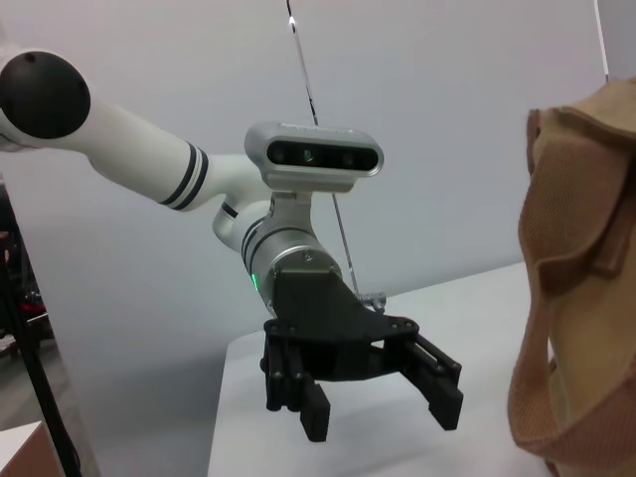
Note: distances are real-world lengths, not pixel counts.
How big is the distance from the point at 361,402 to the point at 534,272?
12.15 inches

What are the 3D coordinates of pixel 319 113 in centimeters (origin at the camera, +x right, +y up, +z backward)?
(-0.7, 17.2, -82.0)

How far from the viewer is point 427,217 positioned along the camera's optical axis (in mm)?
866

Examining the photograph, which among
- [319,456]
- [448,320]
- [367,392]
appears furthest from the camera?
[448,320]

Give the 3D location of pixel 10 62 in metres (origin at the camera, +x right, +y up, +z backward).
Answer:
(-0.224, 0.127, -0.433)

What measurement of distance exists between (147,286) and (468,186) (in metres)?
0.475

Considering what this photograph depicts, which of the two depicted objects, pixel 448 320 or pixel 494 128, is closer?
pixel 448 320

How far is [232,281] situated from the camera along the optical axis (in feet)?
2.797

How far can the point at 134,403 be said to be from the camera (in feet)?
2.869

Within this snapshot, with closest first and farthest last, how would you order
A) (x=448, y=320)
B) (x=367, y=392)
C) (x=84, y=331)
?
(x=367, y=392)
(x=448, y=320)
(x=84, y=331)

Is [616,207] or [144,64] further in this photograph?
[144,64]

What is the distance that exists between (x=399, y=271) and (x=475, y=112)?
0.248 m

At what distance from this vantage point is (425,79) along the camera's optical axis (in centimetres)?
82.6

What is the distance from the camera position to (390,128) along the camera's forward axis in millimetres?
834

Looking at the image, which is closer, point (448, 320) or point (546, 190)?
point (546, 190)

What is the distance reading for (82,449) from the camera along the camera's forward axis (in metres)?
2.148

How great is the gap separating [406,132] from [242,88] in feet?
0.760

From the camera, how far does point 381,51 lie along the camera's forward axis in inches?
31.97

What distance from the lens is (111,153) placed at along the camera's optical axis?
0.498m

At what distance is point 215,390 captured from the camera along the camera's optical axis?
882 mm

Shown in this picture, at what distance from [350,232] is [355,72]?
22.0cm

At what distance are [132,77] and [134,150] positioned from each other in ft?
1.067

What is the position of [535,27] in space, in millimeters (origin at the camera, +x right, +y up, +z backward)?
(286, 290, -827)
